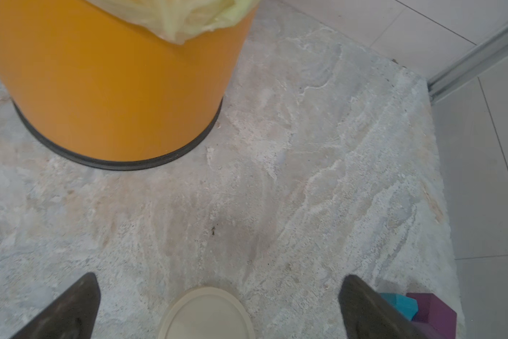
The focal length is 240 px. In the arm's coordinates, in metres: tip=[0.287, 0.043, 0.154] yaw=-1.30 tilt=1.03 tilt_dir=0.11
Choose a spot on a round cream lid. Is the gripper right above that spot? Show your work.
Round cream lid: pixel (205, 322)
Going straight down, the gripper lands at: (180, 294)
Offset right in the image: about 0.022 m
Offset up in the image: about -0.019 m
Image right, in the arm's axes = (cos(yaw), sin(yaw)) = (cos(-1.30), sin(-1.30)) = (0.267, -0.964)
Image up, in the arm's axes = (-sin(yaw), cos(yaw)) = (0.964, 0.267)
Move = offset right * image right + offset up * image up = 0.022 * (0.267, -0.964) + (-0.019) * (0.964, 0.267) = (-0.012, -0.026) m
Target = tip + move = (0.287, 0.043) + (-0.012, -0.026) = (0.275, 0.017) m
Distance to move = sqrt((-0.012)^2 + (-0.026)^2) = 0.029 m
Lined up (within 0.02 m)? 0.029 >= 0.02, so no
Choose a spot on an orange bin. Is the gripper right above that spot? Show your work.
Orange bin: pixel (118, 95)
Going straight down, the gripper lands at: (180, 294)
Offset right in the image: about -0.063 m
Offset up in the image: about 0.099 m
Image right, in the arm's axes = (cos(yaw), sin(yaw)) = (cos(-1.30), sin(-1.30)) = (0.267, -0.964)
Image up, in the arm's axes = (-sin(yaw), cos(yaw)) = (0.964, 0.267)
Move = offset right * image right + offset up * image up = -0.063 * (0.267, -0.964) + 0.099 * (0.964, 0.267) = (0.079, 0.087) m
Target = tip + move = (0.287, 0.043) + (0.079, 0.087) = (0.366, 0.130) m
Distance to move = sqrt(0.079^2 + 0.087^2) = 0.118 m
Lined up (within 0.02 m)? 0.118 >= 0.02, so no
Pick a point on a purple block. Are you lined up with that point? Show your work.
Purple block: pixel (434, 319)
Going straight down, the gripper lands at: (180, 294)
Offset right in the image: about 0.247 m
Offset up in the image: about -0.016 m
Image right, in the arm's axes = (cos(yaw), sin(yaw)) = (cos(-1.30), sin(-1.30)) = (0.267, -0.964)
Image up, in the arm's axes = (-sin(yaw), cos(yaw)) = (0.964, 0.267)
Move = offset right * image right + offset up * image up = 0.247 * (0.267, -0.964) + (-0.016) * (0.964, 0.267) = (0.051, -0.242) m
Target = tip + move = (0.287, 0.043) + (0.051, -0.242) = (0.338, -0.199) m
Distance to move = sqrt(0.051^2 + (-0.242)^2) = 0.247 m
Lined up (within 0.02 m)? 0.247 >= 0.02, so no
